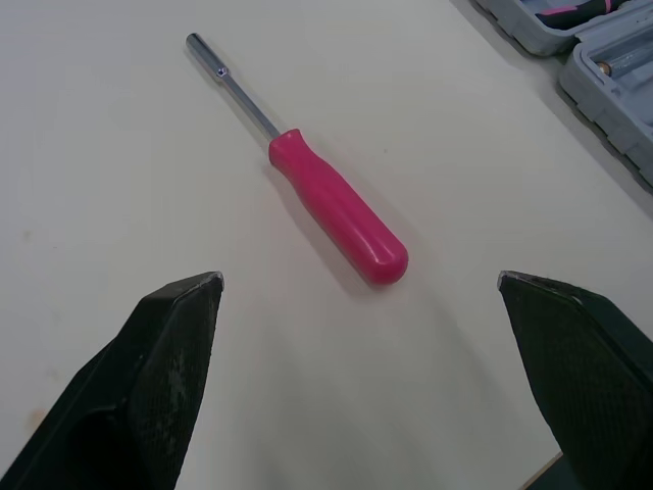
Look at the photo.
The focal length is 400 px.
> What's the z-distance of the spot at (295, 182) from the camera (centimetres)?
18.3
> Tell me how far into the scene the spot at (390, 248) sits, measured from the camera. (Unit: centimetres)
16.4
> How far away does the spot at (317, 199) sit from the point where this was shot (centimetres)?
17.5
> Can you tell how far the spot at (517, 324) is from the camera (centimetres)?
9.3
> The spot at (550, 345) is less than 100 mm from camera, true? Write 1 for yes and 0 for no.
1
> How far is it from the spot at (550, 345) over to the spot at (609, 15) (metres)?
0.274
